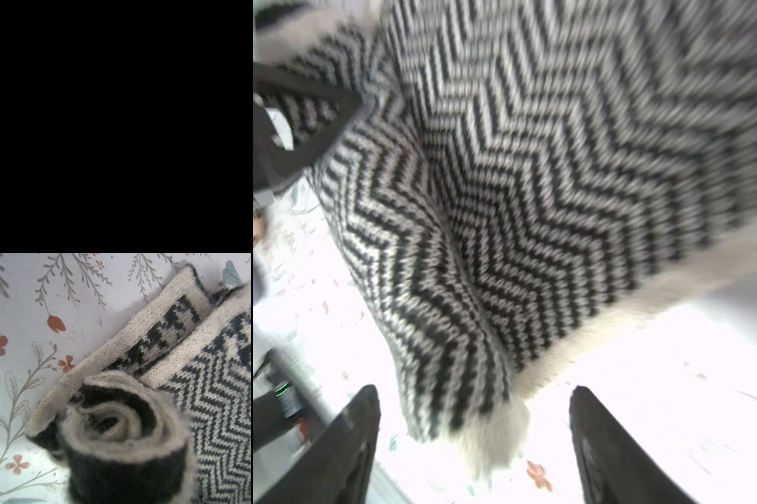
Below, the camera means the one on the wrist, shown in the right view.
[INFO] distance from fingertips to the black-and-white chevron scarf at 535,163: 10.1 cm.
